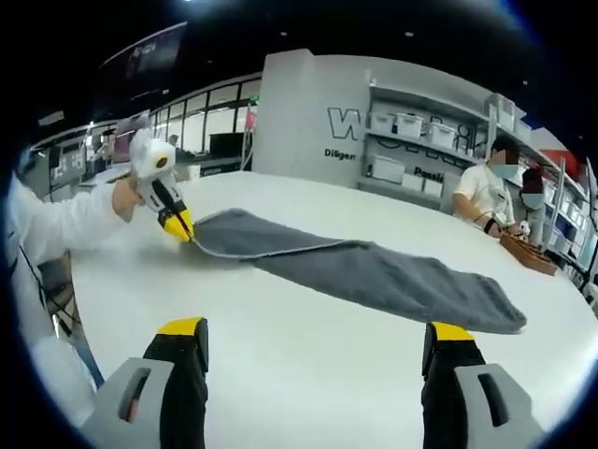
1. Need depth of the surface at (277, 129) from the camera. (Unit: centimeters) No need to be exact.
272cm
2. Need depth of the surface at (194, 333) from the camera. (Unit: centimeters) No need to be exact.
7cm
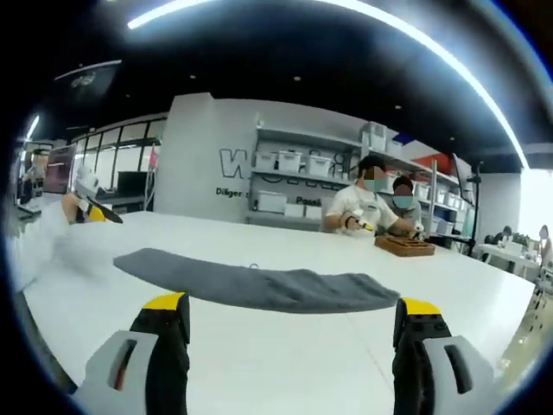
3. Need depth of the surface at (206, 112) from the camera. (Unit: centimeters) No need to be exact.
255cm
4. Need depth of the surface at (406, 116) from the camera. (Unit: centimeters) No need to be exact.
243cm
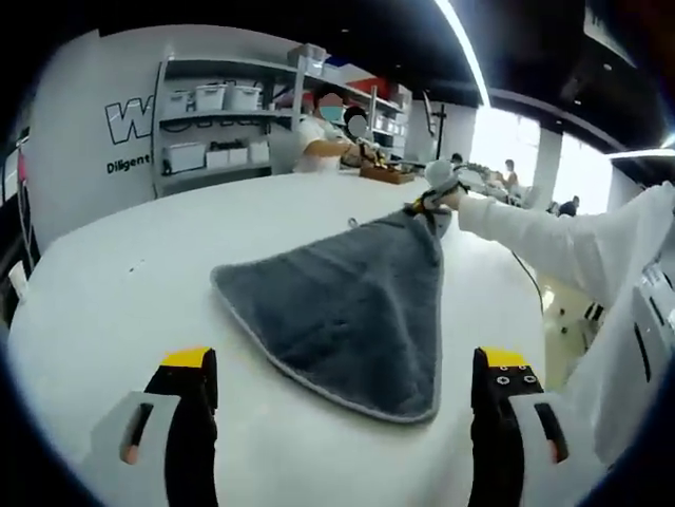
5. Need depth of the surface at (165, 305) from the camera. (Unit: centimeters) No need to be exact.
23cm
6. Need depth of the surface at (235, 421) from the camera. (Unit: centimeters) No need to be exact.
13cm
